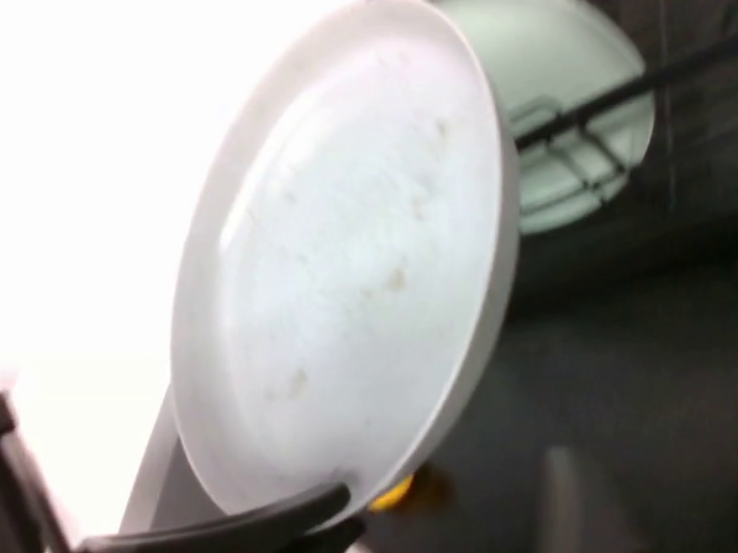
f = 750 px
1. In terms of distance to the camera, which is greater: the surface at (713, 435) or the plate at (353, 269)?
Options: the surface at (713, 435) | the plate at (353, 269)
the surface at (713, 435)
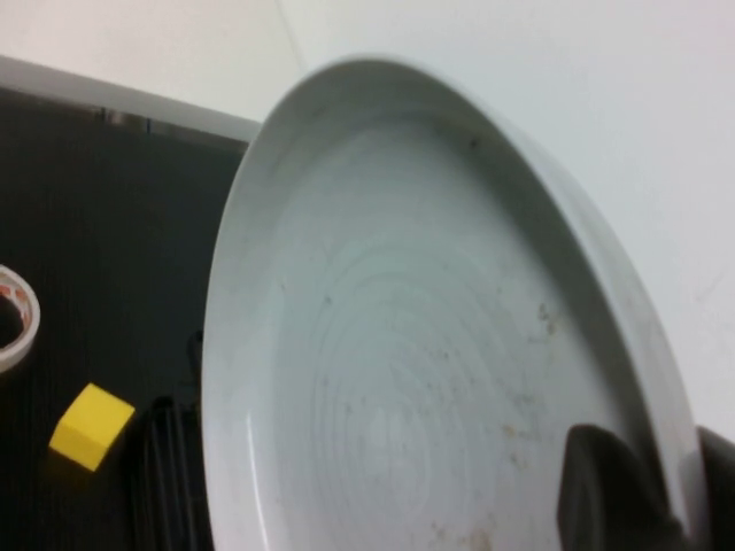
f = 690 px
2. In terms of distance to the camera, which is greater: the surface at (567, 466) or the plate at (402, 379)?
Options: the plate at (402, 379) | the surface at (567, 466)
the plate at (402, 379)
